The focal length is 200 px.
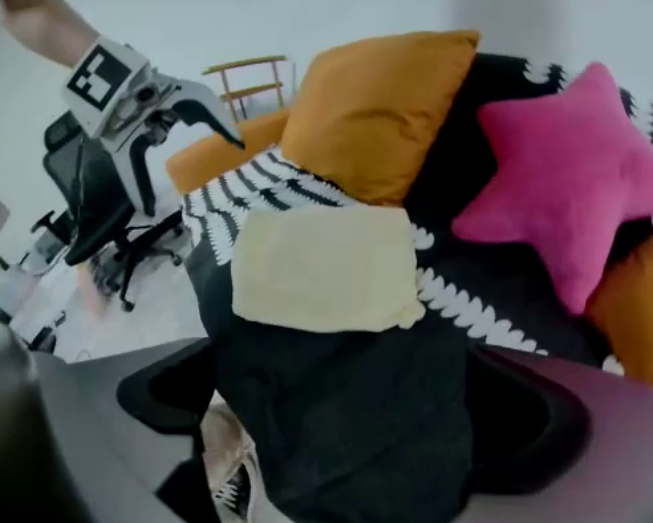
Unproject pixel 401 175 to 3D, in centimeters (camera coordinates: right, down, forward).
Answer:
(13.2, -15.0, 32.0)

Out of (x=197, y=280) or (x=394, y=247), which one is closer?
(x=394, y=247)

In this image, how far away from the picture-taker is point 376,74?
27.5 cm

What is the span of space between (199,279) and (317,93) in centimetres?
50.6

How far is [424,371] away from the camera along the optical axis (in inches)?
7.57

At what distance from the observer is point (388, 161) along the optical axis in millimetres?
315

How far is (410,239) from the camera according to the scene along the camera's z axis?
29.8 centimetres

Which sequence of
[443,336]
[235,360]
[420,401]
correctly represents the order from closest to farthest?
[420,401], [443,336], [235,360]

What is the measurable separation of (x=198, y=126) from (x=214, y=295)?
154.8 centimetres

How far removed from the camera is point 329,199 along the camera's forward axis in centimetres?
42.0

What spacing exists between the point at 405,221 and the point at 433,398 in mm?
252

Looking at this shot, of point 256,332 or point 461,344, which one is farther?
point 256,332

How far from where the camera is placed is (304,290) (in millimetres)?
282

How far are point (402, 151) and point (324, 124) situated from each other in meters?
0.195

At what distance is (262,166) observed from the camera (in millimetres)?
638

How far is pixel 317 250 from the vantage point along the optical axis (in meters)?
0.304

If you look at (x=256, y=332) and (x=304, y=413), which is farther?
(x=256, y=332)

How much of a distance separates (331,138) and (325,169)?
68 millimetres

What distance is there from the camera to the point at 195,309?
869mm

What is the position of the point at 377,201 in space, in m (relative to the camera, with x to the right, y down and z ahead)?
(0.094, -0.111, 0.353)

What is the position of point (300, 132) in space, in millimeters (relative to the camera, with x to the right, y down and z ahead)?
(-72, -344, 471)

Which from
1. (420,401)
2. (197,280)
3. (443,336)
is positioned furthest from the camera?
(197,280)

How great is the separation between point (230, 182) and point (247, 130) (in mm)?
236
